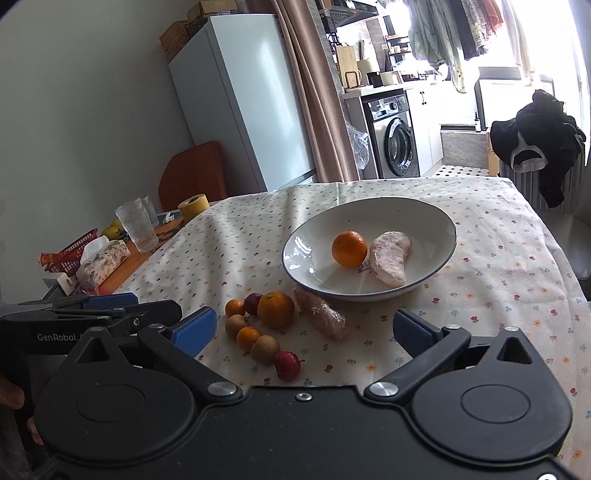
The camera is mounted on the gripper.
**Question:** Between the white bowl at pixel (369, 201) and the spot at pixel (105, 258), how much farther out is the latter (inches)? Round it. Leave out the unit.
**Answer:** 5

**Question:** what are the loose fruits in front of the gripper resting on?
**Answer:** a table with a patterned white cloth

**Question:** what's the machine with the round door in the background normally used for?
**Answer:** it's used for washing clothes.

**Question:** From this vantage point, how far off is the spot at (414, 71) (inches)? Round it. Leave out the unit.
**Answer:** 82

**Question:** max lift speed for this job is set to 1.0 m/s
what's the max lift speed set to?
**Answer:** 1.0 m/s

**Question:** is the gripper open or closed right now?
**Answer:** it's open

